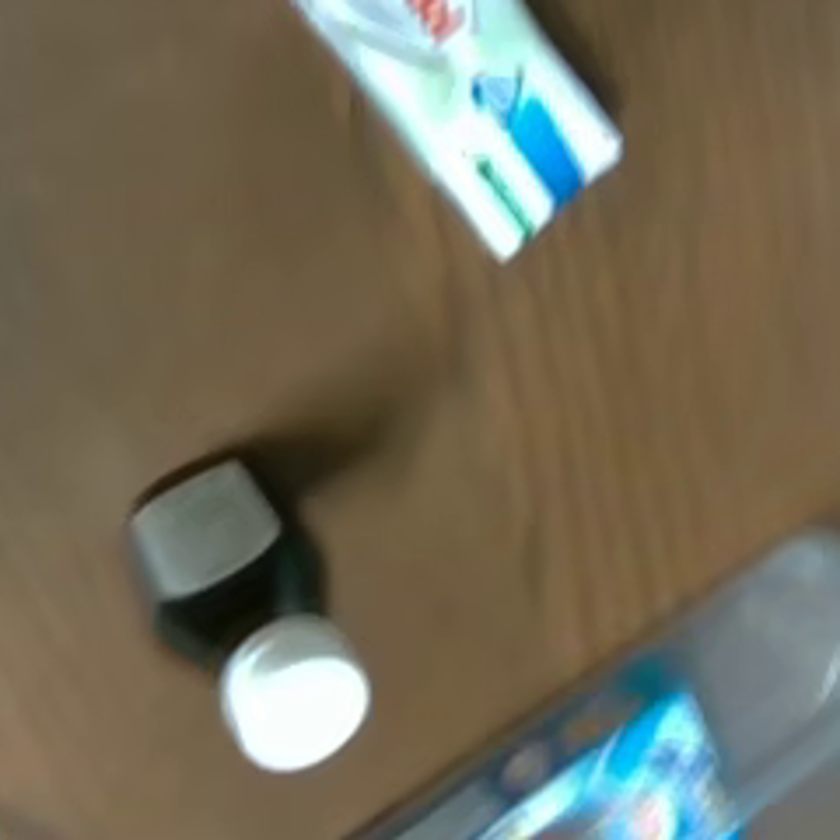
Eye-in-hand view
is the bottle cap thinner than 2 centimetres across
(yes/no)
no
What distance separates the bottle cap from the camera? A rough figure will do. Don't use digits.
twenty-seven centimetres
